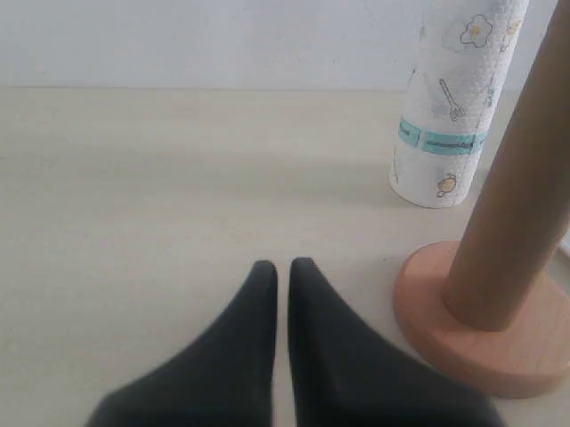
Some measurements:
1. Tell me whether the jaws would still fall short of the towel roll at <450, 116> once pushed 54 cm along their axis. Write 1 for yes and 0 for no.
0
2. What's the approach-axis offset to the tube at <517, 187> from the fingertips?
13.2 cm
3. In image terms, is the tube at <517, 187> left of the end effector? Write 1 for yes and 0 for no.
0
